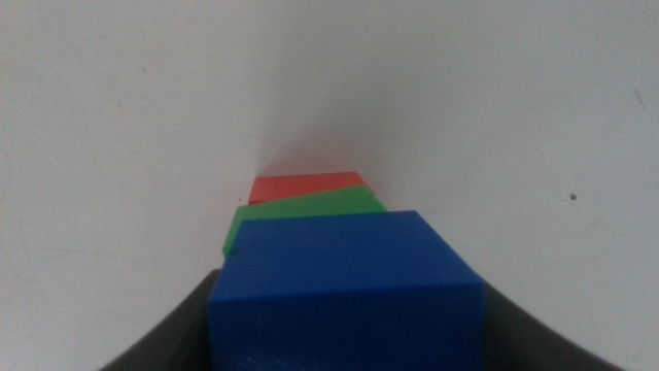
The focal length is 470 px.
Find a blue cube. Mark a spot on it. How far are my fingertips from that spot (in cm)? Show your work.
Where the fingertips would meet: at (344, 307), depth ≈ 11.9 cm
Blue cube: at (348, 294), depth ≈ 9.5 cm
Ahead = object depth − fingertip depth = 9.5 − 11.9 = -2.4 cm
Right of the fingertips ≈ 0.0 cm
Down from the fingertips ≈ -0.9 cm
Total distance = √(ahead² + right² + down²) = √((-2.4)² + 0.0² + (-0.9)²) = 2.6 cm
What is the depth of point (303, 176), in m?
0.223
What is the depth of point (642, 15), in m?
0.243
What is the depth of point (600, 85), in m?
0.246
